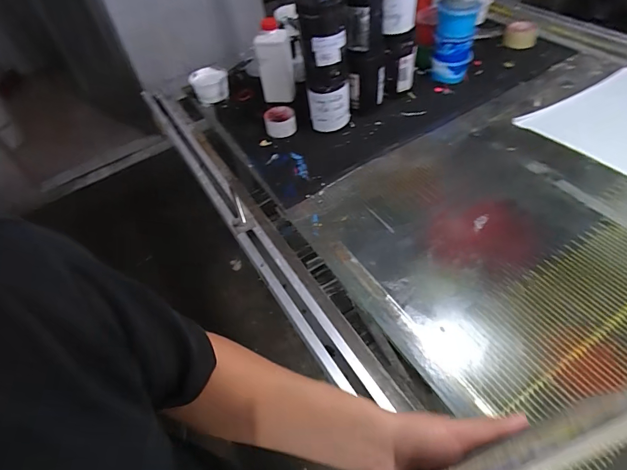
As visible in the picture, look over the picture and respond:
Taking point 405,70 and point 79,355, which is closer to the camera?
point 79,355

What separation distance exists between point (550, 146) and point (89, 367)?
41.66 inches

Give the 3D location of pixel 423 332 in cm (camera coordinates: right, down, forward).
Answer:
(18.9, 16.7, 65.3)

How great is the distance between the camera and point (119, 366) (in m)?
0.23

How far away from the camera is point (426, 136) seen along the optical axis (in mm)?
1004

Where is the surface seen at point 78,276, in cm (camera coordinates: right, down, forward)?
(-13.5, 2.4, 21.9)

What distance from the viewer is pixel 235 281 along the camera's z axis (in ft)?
5.92

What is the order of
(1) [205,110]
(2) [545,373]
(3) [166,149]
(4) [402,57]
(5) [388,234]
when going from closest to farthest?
1. (2) [545,373]
2. (5) [388,234]
3. (4) [402,57]
4. (1) [205,110]
5. (3) [166,149]

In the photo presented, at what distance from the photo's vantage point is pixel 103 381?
21.4cm

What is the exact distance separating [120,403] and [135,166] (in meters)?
2.21

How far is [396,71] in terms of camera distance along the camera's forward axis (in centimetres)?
106.3

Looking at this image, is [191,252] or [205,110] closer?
[205,110]

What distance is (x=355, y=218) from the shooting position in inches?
32.78

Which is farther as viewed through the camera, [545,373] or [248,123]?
[248,123]

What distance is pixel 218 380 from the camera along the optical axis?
1.213 ft

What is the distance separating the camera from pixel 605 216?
0.77 m

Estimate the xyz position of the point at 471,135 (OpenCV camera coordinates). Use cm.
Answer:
(41.1, -25.8, 98.9)

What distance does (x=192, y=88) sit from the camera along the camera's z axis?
116.7 centimetres

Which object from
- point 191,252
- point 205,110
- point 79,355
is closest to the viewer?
point 79,355

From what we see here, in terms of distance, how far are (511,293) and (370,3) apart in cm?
71.5

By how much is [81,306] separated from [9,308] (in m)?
0.04

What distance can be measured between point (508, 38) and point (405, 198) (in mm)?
940

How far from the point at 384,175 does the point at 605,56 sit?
950 millimetres
